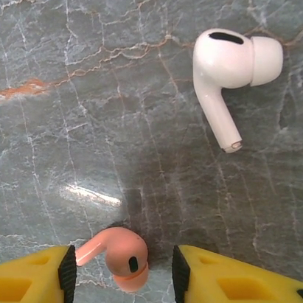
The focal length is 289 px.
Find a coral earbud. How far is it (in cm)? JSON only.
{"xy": [124, 257], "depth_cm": 9.5}
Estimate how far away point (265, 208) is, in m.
0.086
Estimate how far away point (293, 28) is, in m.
0.075
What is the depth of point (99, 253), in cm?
11.4
